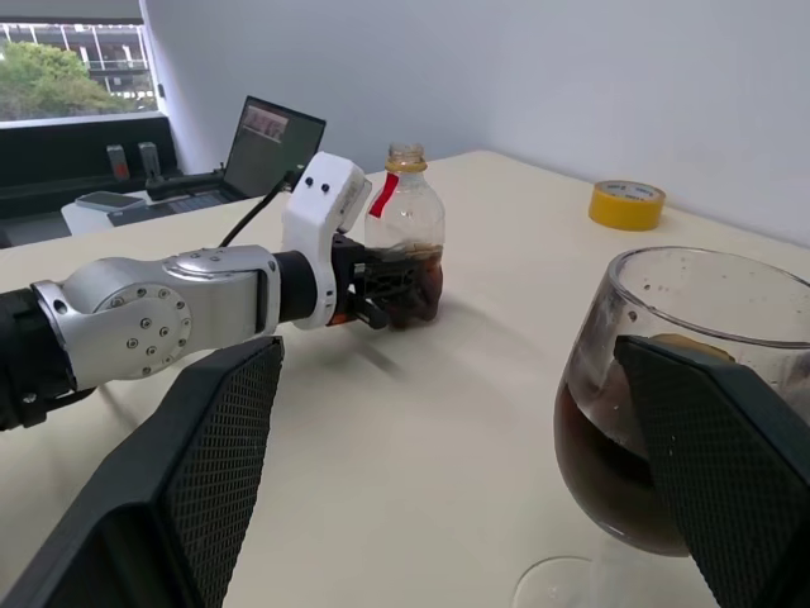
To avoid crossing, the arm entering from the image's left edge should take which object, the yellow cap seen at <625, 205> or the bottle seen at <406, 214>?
The bottle
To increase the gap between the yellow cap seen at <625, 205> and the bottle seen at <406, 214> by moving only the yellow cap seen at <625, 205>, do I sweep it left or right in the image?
Right
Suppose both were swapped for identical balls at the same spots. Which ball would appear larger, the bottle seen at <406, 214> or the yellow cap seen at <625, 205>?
The bottle
